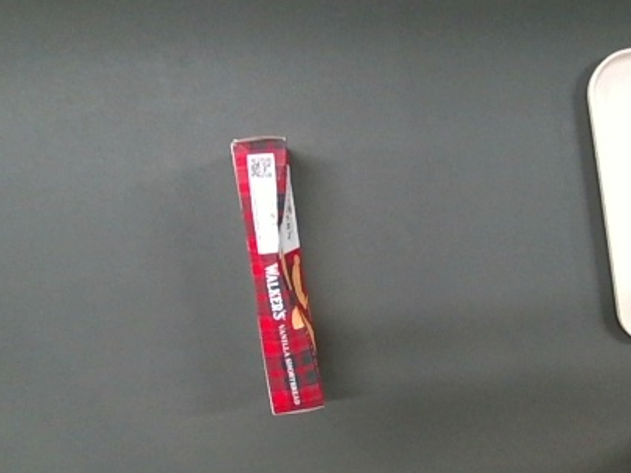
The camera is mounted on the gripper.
What's the depth to point column 146, row 81? Use a full sentence.
The distance between the camera and point column 146, row 81 comes out to 21.4 inches.
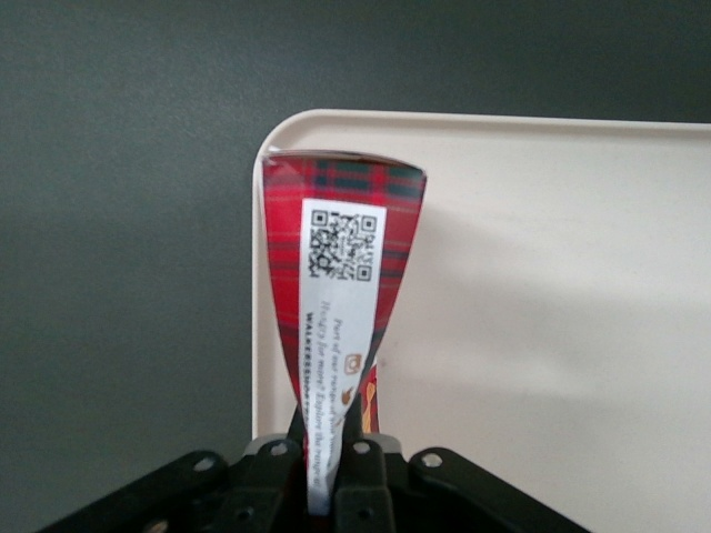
What's the depth to point column 602, row 192? Use a full sentence.
The distance between the camera and point column 602, row 192 comes out to 8.8 inches.
